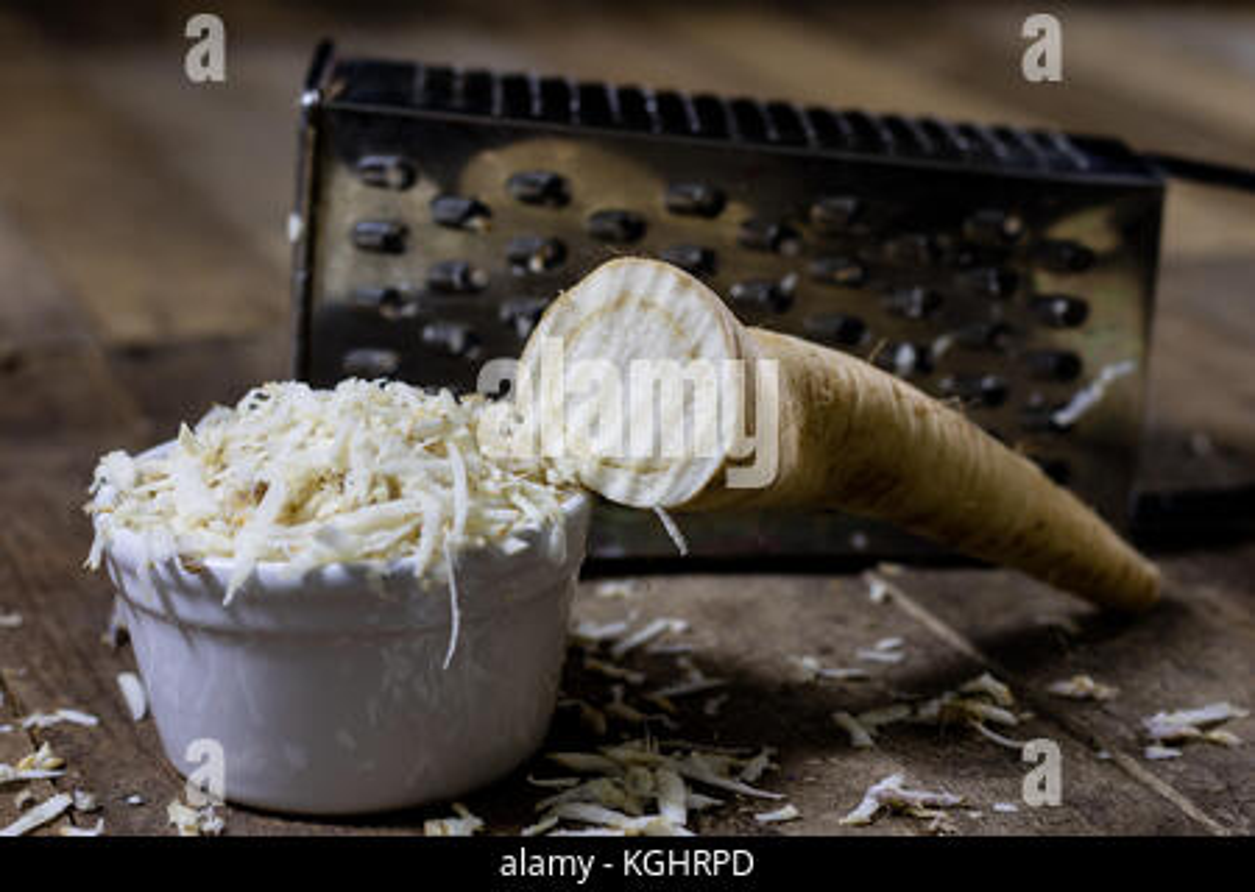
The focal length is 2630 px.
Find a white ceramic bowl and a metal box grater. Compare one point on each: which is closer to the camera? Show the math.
White ceramic bowl: pixel (352, 673), depth ≈ 46.5 cm
Metal box grater: pixel (746, 221), depth ≈ 58.8 cm
Compare the depths: 46.5 < 58.8
Answer: white ceramic bowl
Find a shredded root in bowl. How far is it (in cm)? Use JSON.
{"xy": [327, 480], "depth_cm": 47.3}
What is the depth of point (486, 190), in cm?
58.1
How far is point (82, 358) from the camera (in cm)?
72.6
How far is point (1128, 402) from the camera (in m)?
0.611
